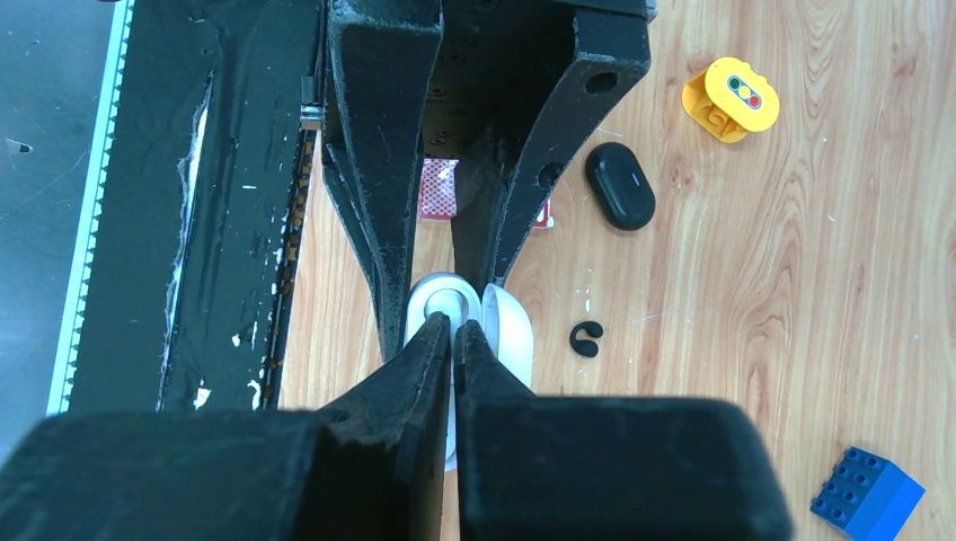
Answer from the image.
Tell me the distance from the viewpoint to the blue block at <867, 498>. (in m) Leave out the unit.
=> 0.356
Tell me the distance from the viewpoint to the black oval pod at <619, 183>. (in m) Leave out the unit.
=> 0.342
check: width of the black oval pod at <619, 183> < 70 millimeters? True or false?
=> True
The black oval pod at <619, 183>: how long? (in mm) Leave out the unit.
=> 65
